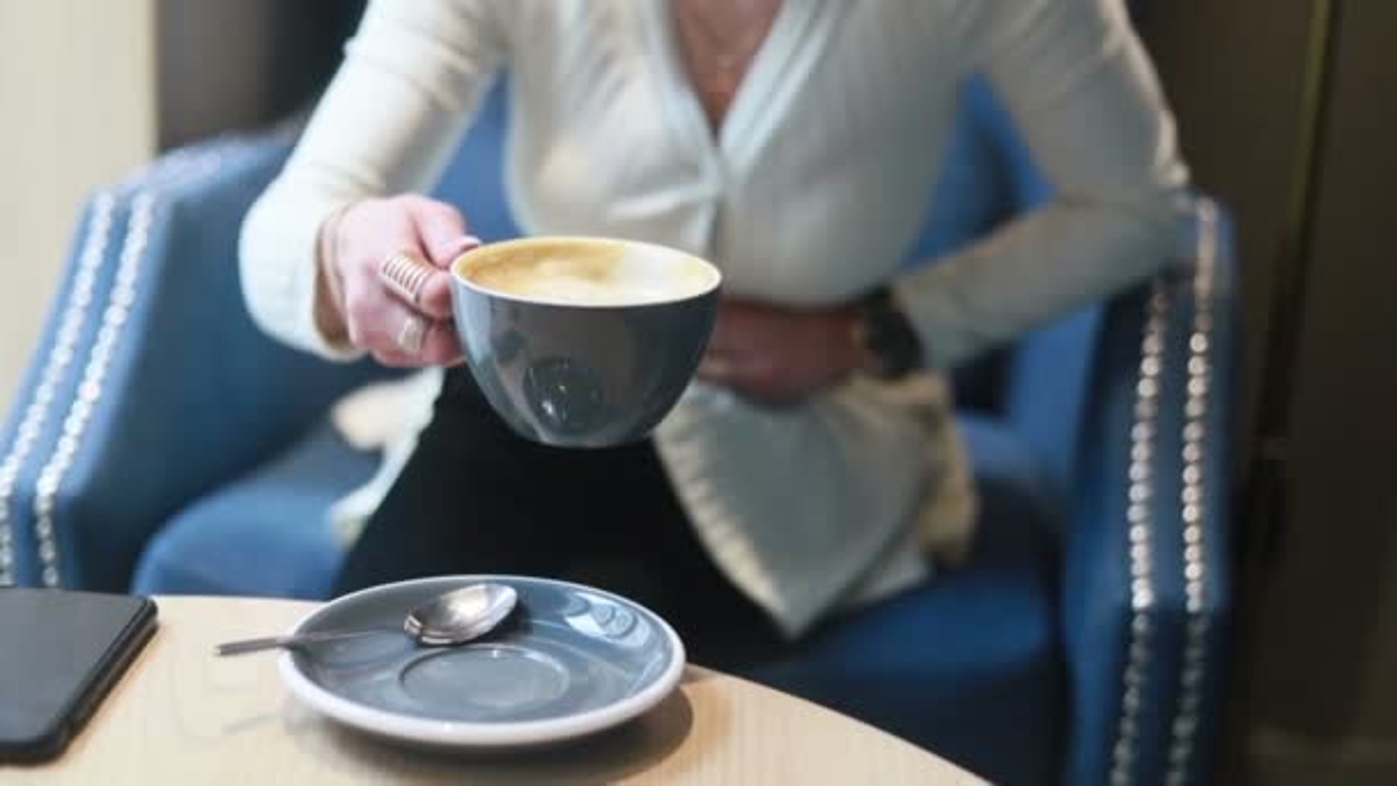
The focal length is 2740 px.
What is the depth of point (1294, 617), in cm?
190.9
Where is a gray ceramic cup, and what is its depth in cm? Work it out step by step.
Position in the image: (582, 334)
Edge pixels: (458, 329), (708, 336)
Size in the image = √((708 − 458)² + (336 − 329)²) = 250 px
True size ≈ 9.4 cm
Distance = focal length × true size ÷ size in the image = 2740 × 9.4 ÷ 250 = 103.0 cm
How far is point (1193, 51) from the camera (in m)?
1.801
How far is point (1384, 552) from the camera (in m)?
1.870
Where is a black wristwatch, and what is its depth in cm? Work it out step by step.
Position in the image: (885, 336)
Edge pixels: (869, 295), (901, 375)
Size in the image = √((901 − 869)² + (375 − 295)²) = 86 px
True size ≈ 4.6 cm
Distance = focal length × true size ÷ size in the image = 2740 × 4.6 ÷ 86 = 146.6 cm
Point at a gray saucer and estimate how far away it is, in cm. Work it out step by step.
Position in the image: (492, 674)
Edge pixels: (281, 669), (681, 660)
Size in the image = √((681 − 281)² + (669 − 660)²) = 400 px
True size ≈ 15.0 cm
Distance = focal length × true size ÷ size in the image = 2740 × 15.0 ÷ 400 = 102.8 cm
